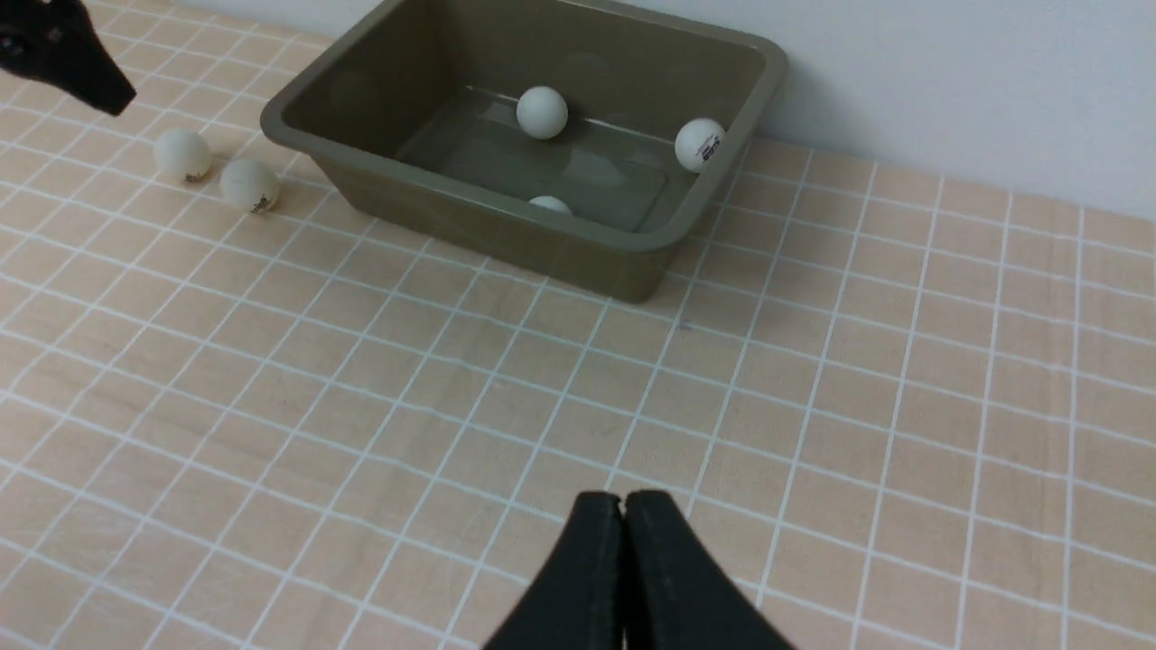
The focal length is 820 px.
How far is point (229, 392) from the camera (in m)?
0.53
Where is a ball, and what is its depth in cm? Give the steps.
Position in the image: (544, 114)
Opposite edges: (523, 94), (560, 131)
Span in the image = sqrt((560 - 523)^2 + (131 - 94)^2) = 52 px
Real span: about 4.0 cm
Depth = focal length * real span / span in the image = 820 * 4.0 / 52 = 63.1 cm
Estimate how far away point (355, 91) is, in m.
0.60
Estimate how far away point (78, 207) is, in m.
0.65
